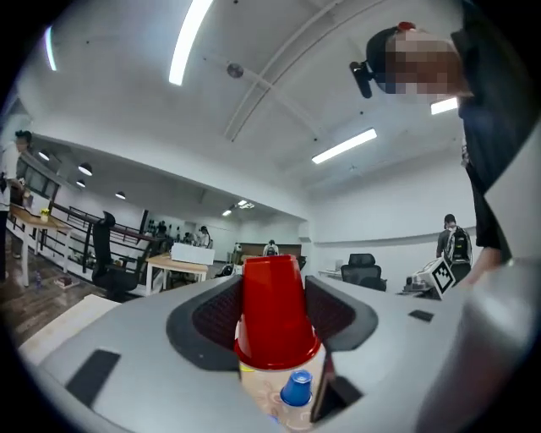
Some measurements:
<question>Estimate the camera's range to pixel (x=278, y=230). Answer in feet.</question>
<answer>about 16.8 feet</answer>
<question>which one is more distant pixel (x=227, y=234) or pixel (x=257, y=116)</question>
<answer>pixel (x=227, y=234)</answer>
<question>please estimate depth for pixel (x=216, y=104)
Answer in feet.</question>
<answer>about 6.3 feet</answer>
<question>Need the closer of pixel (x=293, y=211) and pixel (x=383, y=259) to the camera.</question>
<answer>pixel (x=383, y=259)</answer>
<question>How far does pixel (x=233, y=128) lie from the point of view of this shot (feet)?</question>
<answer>about 7.9 feet</answer>
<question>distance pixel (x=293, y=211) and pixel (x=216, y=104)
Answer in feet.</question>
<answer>about 10.2 feet</answer>
